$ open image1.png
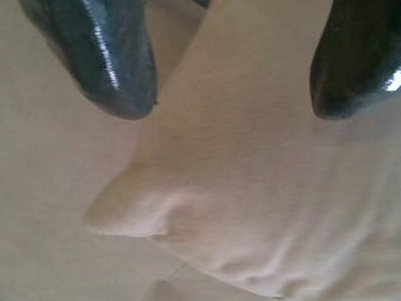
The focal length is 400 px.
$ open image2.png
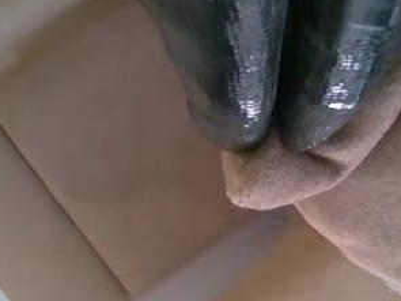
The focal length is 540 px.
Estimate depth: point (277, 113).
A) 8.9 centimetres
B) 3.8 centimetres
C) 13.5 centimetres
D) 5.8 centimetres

A) 8.9 centimetres

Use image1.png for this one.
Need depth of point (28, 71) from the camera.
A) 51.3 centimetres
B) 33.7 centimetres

B) 33.7 centimetres

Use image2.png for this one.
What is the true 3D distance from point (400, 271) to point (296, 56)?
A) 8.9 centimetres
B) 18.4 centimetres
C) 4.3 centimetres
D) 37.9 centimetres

A) 8.9 centimetres

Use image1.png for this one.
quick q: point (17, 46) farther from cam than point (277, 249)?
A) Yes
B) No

A) Yes

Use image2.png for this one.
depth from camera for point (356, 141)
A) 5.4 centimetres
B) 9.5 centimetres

B) 9.5 centimetres

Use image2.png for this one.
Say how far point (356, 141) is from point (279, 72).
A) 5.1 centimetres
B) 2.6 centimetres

B) 2.6 centimetres

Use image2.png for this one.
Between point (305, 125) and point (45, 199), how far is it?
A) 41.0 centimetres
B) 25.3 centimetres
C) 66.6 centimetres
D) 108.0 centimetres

D) 108.0 centimetres

